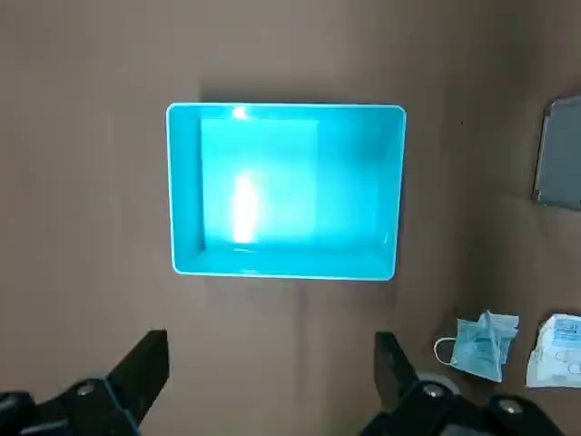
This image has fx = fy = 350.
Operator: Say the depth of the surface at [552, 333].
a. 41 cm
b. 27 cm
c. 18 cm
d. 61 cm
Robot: d
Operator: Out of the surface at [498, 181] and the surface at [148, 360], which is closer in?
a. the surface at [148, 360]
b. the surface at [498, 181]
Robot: a
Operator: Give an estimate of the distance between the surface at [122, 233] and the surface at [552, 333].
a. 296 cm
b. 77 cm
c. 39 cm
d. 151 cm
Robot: b
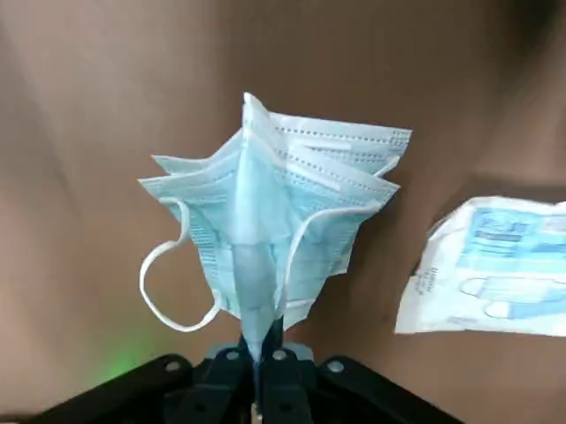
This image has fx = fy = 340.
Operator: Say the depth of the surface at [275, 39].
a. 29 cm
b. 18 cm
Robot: b
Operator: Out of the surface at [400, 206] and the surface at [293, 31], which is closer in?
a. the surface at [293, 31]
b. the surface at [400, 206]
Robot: a
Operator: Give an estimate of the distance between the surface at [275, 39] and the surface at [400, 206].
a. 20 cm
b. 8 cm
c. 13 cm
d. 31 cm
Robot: c
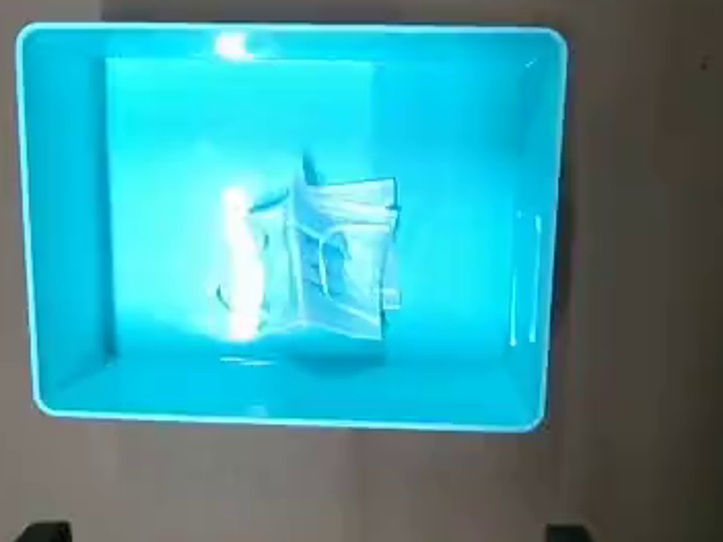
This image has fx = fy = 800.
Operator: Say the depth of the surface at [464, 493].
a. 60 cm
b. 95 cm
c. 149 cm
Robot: a
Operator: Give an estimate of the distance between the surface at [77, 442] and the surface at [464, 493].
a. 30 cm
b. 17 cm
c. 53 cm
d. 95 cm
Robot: a
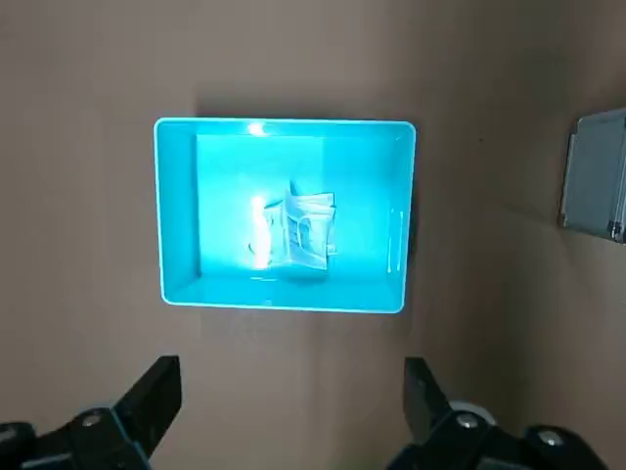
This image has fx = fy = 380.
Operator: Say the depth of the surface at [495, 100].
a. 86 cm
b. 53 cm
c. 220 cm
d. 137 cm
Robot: b
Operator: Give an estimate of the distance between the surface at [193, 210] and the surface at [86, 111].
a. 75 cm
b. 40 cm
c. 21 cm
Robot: c
